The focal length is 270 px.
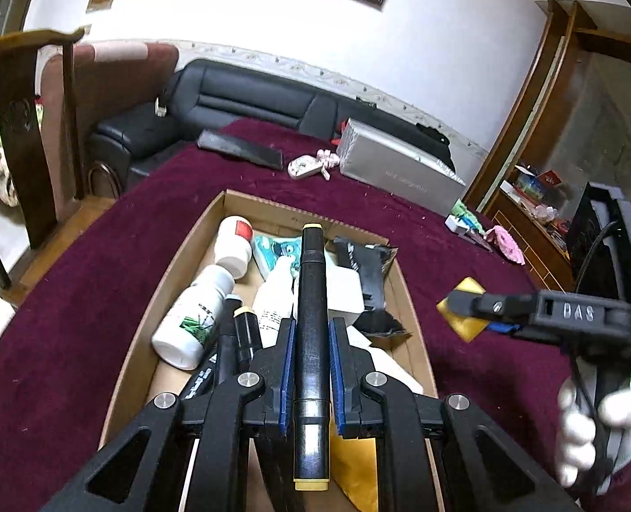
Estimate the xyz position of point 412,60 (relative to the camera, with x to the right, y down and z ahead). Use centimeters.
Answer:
(61.1, -121.3, 129.4)

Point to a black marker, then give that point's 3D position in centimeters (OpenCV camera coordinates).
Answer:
[311, 340], at (-0.1, 3.5, 10.9)

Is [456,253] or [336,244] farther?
[456,253]

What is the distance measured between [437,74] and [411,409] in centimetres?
191.1

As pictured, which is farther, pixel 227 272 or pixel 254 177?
pixel 254 177

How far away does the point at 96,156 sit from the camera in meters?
0.845

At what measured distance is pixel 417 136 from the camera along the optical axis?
4.810ft

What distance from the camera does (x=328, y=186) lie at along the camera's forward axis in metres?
0.459

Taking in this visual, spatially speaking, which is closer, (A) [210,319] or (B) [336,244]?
(A) [210,319]

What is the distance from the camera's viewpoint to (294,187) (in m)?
0.414

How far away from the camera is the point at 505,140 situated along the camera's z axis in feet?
4.396

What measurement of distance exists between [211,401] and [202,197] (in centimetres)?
27.8

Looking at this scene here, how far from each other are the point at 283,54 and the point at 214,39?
450mm

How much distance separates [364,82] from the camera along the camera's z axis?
1.412 meters

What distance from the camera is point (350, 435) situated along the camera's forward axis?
6.5 centimetres

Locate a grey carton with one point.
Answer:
[397, 171]

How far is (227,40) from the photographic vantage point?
1.203 metres

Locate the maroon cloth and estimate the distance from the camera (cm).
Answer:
(86, 313), 13.7 cm

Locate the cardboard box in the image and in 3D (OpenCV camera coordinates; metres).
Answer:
(184, 264), at (-0.100, 0.007, 0.191)

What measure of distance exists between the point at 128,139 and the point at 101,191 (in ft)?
0.977

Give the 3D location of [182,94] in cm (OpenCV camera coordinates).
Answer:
(-70.6, -87.1, 114.7)
